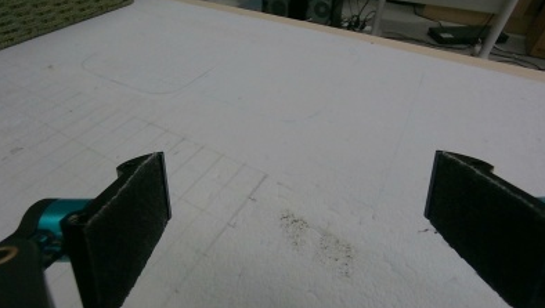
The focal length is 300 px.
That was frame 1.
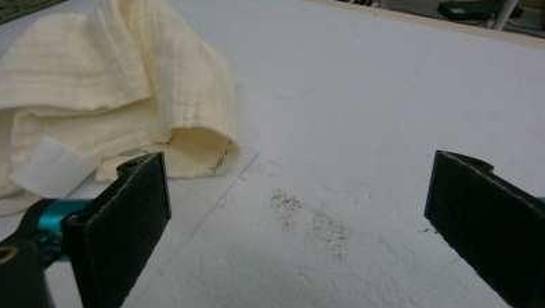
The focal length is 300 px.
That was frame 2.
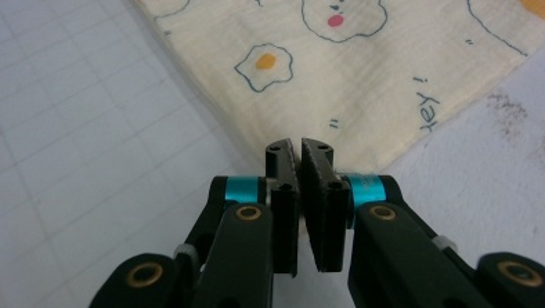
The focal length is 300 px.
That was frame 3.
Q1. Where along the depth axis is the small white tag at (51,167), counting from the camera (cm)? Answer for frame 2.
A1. Around 17.4 cm.

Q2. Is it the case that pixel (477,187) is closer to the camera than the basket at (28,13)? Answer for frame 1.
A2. Yes.

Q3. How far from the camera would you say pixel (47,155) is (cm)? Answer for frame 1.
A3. Looks like 22.7 cm.

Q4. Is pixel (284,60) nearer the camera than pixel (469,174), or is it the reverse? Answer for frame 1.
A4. Should be pixel (469,174).

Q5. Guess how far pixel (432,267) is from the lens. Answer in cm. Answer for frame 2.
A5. The camera is 15.2 cm from pixel (432,267).

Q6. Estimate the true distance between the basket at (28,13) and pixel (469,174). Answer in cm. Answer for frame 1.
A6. My estimate is 49.6 cm.

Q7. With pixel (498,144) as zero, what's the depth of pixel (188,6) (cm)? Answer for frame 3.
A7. The gap is 4.0 cm.

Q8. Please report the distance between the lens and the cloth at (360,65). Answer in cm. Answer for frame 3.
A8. The camera is 15.0 cm from the cloth at (360,65).

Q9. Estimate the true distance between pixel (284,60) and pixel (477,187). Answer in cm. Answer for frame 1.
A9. I get 29.4 cm.

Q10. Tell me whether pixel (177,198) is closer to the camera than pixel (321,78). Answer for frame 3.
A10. Yes.

